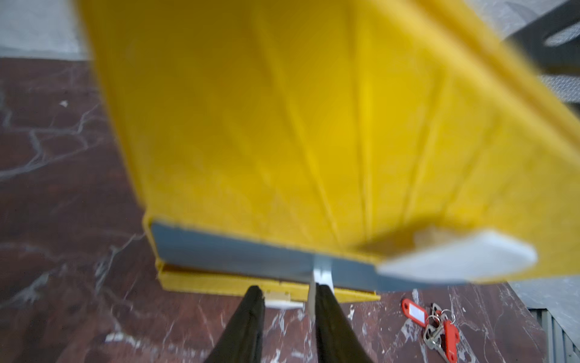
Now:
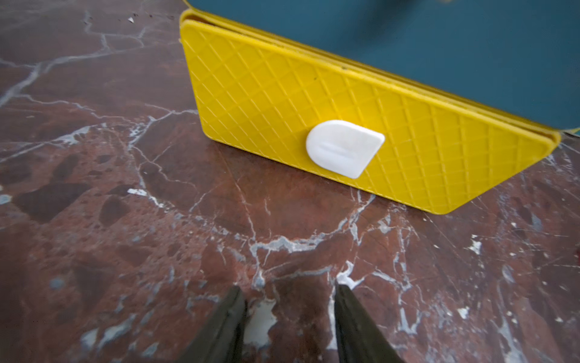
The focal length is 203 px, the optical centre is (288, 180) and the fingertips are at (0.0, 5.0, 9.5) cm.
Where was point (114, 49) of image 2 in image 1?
[52, 155]
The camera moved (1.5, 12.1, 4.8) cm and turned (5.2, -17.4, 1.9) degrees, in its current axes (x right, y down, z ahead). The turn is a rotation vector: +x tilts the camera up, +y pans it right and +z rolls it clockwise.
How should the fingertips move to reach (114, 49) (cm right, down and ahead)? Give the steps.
Match in image 1: (52, 155)
Lens distortion: small
With the camera's turn undone = (52, 155) rotated by (-5.2, 17.4, -1.9) degrees = (162, 182)
Parallax in y = 182 - 49 = 133 px
Pixels from centre = 182 - 180 = 2 px
Depth = (focal length * move down - pixels from centre * move ahead) / parallax = (203 * 12.1 - 2 * 4.8) / 133 = (2456.3 - 9.6) / 133 = 2446.7 / 133 = 18.4 cm
Right of the camera ~ -15.8 cm
Down from the camera ~ -11.1 cm
Offset = (right, down, depth) - fingertips = (-15.8, -11.1, 18.4) - (0.0, 5.0, 9.5) = (-15.8, -16.1, 8.9) cm
Would closing now pinch that exact spot? no
